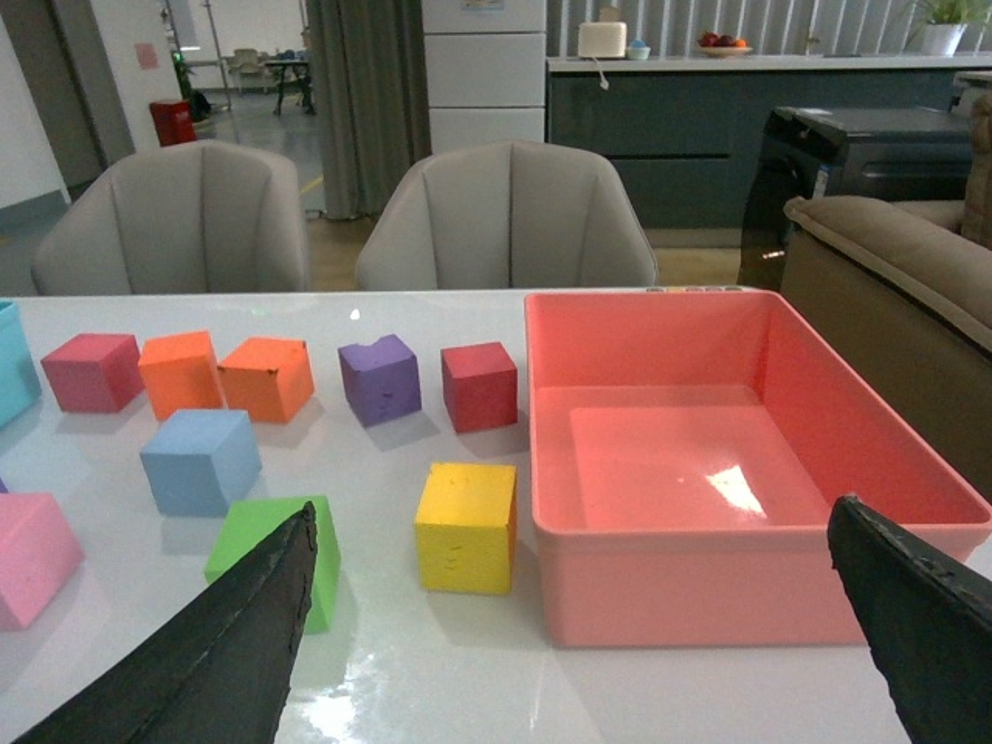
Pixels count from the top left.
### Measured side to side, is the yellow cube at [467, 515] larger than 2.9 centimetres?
Yes.

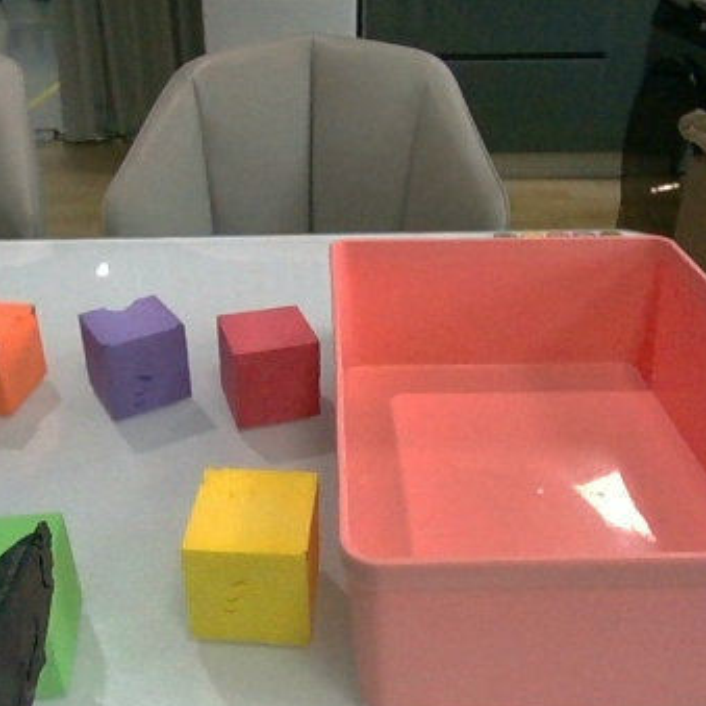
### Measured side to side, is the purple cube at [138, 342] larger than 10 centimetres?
No.

